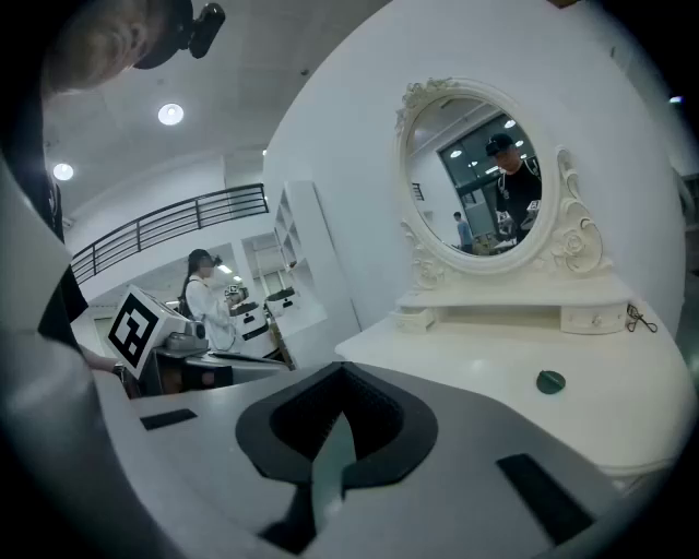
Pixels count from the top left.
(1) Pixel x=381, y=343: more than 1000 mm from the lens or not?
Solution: no
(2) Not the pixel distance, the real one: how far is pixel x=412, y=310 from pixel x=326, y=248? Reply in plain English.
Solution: 894 mm
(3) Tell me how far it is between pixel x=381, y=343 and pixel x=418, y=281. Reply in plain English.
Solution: Close to 321 mm.
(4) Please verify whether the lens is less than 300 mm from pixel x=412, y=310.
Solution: no
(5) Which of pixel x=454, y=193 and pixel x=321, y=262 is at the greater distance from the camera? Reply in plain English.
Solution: Pixel x=321, y=262, it's more distant.
